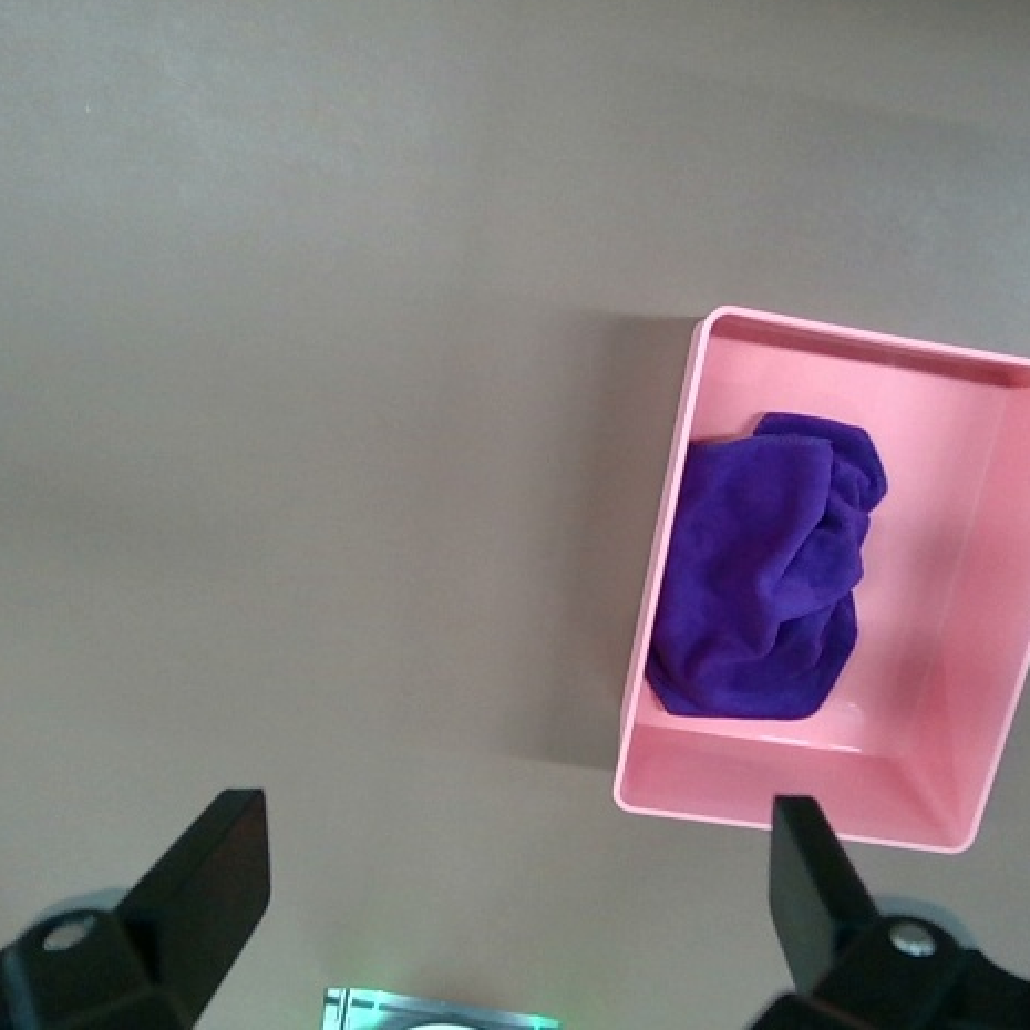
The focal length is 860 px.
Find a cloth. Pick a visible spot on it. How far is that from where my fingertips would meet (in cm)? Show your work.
Where the fingertips would meet: at (529, 814), depth ≈ 16.4 cm
Cloth: at (754, 621), depth ≈ 59.2 cm
Ahead = object depth - fingertip depth = 59.2 - 16.4 = 42.8 cm
Right of the fingertips ≈ 12.7 cm
Down from the fingertips ≈ 2.3 cm
Straight-line distance = √(ahead² + right² + down²) = √(42.8² + 12.7² + 2.3²) = 44.7 cm
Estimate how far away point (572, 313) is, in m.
0.567
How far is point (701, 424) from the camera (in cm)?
59.0
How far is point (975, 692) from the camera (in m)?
0.581
